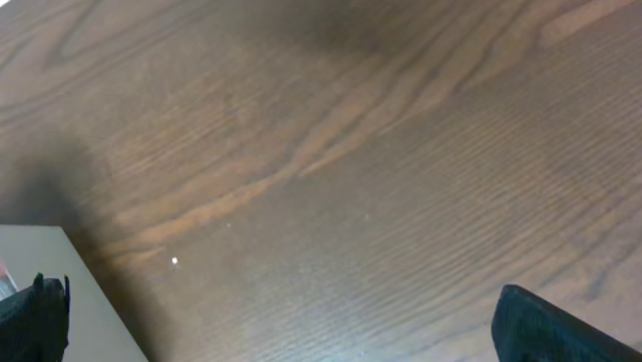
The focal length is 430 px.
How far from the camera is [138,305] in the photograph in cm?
38.9

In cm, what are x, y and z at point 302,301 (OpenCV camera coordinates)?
(-1.6, 10.0, 36.6)

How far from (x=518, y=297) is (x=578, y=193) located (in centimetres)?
29.5

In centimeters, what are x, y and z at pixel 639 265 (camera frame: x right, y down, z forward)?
(22.5, 5.9, 33.2)

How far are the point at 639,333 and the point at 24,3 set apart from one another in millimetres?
655

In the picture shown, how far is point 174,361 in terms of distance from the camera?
37.7cm

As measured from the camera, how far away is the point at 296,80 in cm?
39.2

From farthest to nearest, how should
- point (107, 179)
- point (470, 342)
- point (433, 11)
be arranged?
1. point (107, 179)
2. point (433, 11)
3. point (470, 342)

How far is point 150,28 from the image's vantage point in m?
0.425

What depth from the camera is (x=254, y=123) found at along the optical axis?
1.288ft

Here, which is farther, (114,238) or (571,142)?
(114,238)

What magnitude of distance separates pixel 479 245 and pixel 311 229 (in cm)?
13.2

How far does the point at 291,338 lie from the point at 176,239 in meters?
0.134

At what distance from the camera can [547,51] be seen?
0.360 m

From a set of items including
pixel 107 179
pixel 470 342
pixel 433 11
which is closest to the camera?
pixel 470 342

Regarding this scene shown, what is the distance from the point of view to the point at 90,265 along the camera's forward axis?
1.317 feet

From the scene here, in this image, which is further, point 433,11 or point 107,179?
point 107,179

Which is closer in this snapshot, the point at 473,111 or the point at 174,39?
the point at 473,111

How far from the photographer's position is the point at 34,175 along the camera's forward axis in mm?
425

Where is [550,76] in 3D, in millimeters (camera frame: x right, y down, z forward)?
(181, -83, 357)

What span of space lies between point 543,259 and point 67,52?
1.614 ft

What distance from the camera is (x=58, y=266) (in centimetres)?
36.6

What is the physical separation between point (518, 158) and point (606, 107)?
0.074 m
